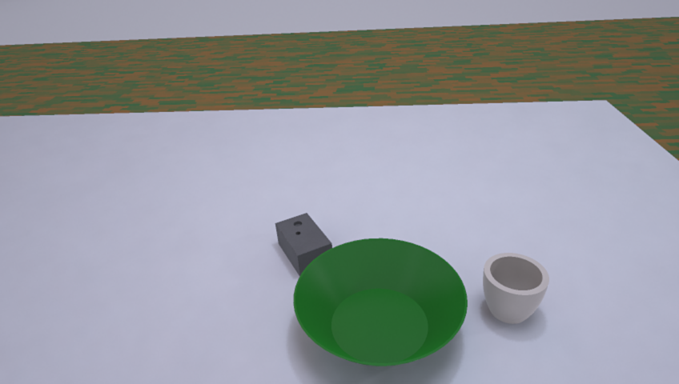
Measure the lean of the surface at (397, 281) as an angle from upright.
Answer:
37°
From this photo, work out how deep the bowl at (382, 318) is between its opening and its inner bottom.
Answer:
0.037m
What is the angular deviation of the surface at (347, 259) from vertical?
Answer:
35°
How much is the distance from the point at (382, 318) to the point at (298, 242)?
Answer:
0.111m
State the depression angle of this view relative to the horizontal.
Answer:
32°
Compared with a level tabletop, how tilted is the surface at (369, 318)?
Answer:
0°
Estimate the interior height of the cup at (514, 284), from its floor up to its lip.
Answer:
0.040m
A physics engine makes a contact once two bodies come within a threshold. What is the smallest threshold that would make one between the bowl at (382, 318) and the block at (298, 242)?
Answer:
0.024m
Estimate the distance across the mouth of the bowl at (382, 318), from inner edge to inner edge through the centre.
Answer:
0.133m
